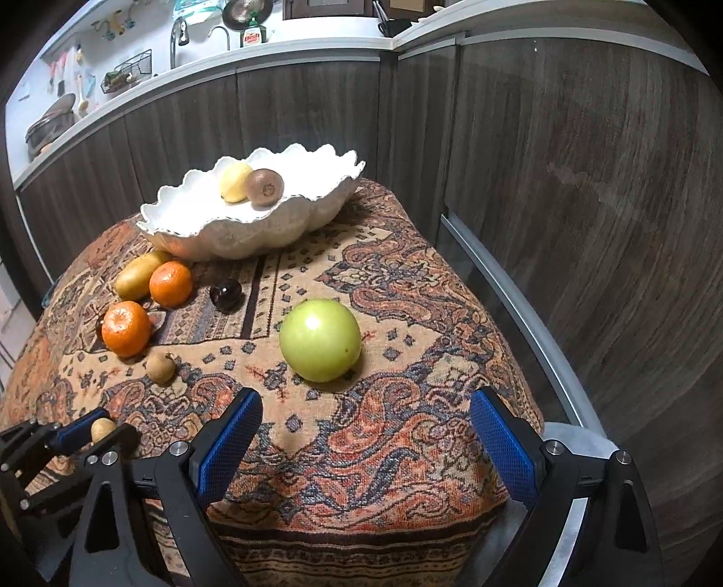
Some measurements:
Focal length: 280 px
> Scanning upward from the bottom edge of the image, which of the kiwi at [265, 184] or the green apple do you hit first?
the green apple
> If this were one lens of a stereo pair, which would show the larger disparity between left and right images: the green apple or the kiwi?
the green apple
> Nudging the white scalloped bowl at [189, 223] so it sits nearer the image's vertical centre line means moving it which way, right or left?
right
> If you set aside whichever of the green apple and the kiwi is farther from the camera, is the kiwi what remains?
no
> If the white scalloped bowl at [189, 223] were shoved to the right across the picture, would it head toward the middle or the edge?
the middle
